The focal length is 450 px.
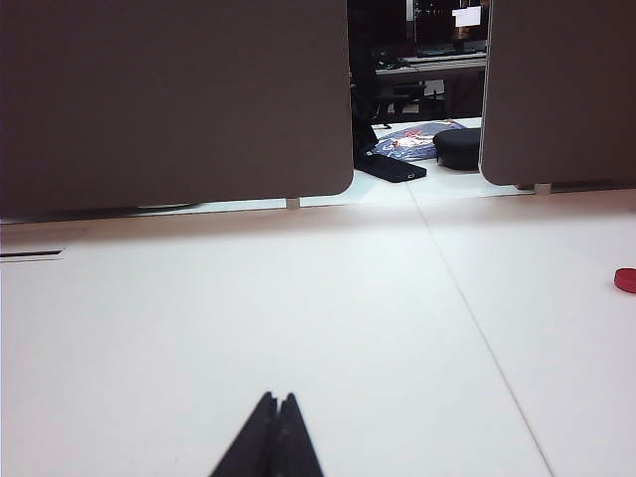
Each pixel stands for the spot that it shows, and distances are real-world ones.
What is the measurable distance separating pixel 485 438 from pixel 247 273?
323mm

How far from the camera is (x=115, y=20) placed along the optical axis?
60.2 centimetres

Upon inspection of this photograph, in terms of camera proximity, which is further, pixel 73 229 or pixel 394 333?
pixel 73 229

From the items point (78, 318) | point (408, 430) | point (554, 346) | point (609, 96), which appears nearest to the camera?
point (408, 430)

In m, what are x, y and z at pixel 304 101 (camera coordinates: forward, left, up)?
(0.641, 0.027, 0.192)

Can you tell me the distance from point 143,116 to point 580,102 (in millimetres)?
619

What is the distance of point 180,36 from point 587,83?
554mm

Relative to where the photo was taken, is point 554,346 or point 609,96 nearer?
point 554,346

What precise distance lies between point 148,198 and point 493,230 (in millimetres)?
522

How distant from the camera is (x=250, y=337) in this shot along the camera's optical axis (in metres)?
0.420

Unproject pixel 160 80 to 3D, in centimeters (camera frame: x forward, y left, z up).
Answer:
(63.6, 22.9, 21.9)

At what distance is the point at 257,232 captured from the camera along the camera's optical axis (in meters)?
0.656

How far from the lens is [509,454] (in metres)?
0.285

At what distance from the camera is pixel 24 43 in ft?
2.032

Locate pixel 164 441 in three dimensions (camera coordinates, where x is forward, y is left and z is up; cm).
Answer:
(31.6, 11.1, -14.2)

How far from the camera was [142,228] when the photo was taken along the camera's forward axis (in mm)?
703

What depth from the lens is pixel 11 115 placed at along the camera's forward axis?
2.190 ft

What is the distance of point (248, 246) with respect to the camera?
0.609 m

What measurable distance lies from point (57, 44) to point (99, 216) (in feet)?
0.905

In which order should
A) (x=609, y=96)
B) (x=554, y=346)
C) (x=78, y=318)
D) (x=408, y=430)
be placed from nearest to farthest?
1. (x=408, y=430)
2. (x=554, y=346)
3. (x=78, y=318)
4. (x=609, y=96)

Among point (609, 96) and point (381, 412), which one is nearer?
point (381, 412)

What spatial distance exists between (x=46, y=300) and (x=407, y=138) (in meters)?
0.768

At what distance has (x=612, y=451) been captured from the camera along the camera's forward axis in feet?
0.923
